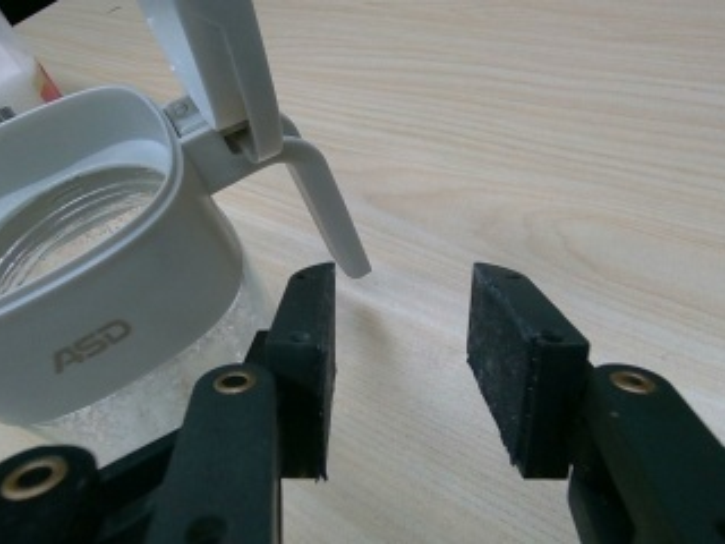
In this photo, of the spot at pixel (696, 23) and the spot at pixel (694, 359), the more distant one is the spot at pixel (696, 23).
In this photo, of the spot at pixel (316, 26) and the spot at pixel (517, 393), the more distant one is the spot at pixel (316, 26).
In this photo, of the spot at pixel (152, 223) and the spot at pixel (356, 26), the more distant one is the spot at pixel (356, 26).
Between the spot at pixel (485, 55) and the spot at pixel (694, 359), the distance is 8.5 inches.
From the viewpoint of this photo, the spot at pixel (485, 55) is 11.9 inches away.
